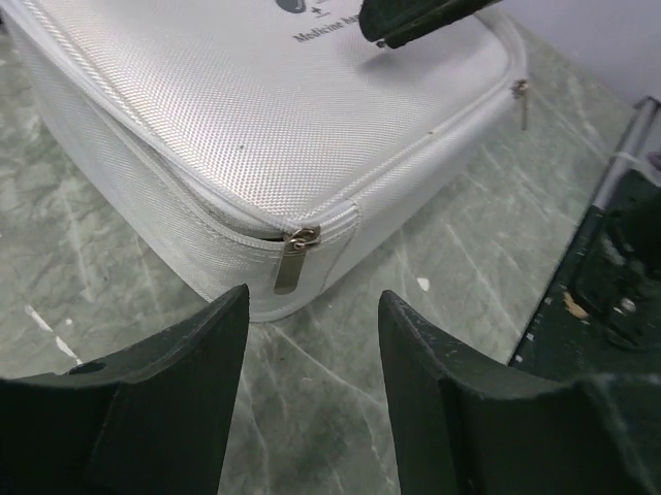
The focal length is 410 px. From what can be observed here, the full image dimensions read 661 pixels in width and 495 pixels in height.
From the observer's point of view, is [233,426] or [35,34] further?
[233,426]

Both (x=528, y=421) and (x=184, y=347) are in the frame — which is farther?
(x=184, y=347)

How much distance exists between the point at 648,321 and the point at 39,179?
421mm

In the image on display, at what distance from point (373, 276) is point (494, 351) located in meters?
0.091

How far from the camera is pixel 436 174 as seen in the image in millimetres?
225

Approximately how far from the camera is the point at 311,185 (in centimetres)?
16.2

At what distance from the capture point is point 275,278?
0.550 feet

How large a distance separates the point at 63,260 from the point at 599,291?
35.5cm

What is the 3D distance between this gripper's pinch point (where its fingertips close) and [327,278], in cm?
6.6

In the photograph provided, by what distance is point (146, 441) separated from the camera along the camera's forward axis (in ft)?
0.219

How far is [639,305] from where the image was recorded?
0.306m

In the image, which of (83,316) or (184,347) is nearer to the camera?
(184,347)

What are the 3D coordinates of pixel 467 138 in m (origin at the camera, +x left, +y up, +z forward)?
(-0.077, 0.062, 0.223)

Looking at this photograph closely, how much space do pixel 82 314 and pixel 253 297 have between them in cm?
8.8

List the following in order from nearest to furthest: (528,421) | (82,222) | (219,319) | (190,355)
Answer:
1. (528,421)
2. (190,355)
3. (219,319)
4. (82,222)

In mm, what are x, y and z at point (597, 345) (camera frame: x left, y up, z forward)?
(-190, -68, 283)

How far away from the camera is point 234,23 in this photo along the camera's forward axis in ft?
0.642

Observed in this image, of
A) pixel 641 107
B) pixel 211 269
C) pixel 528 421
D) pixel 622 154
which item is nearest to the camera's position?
pixel 528 421

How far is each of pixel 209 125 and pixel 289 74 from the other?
0.177 feet

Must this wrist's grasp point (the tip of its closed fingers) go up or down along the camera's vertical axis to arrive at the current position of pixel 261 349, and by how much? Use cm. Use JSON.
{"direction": "down", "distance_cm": 3.5}

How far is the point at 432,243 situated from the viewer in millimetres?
287

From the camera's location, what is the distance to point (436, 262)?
0.917 ft

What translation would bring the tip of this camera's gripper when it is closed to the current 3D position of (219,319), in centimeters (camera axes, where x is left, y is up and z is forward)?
(2.4, -0.1, -3.9)

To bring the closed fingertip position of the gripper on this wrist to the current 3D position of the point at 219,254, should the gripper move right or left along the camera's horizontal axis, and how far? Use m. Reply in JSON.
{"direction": "left", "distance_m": 0.038}

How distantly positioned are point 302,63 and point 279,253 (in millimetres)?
102

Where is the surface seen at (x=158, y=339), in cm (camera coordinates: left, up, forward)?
(4.0, -2.1, 9.4)

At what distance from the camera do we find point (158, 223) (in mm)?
186
